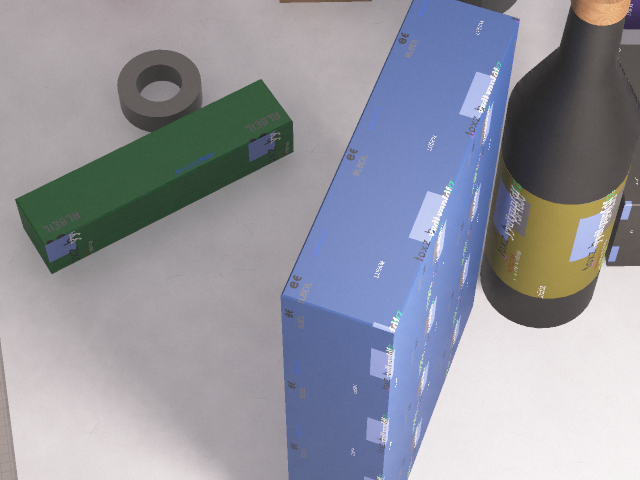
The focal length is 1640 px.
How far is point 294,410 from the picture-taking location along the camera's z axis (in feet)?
2.746

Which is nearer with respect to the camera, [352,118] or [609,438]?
[609,438]

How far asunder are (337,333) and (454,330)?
264mm

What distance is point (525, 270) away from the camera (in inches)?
39.80

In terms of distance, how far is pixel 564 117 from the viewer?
0.891 m

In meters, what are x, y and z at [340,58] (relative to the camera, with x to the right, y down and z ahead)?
(0.015, -0.130, 1.180)

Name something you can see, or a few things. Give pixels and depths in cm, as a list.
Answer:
- bottle (561, 172): 91.2 cm

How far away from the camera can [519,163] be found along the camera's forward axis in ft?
3.052

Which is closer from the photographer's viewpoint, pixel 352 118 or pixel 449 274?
pixel 449 274

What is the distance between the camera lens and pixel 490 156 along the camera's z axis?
2.914ft

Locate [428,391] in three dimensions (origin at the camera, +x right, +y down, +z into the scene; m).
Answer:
(0.064, 0.089, 0.963)

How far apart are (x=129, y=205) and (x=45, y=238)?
5.9 cm

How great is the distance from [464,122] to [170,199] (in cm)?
35.5

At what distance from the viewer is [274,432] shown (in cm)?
102.9

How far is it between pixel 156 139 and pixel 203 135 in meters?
0.031

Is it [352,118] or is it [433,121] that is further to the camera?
[352,118]

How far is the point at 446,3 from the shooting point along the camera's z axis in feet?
2.702

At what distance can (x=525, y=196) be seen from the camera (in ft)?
3.111
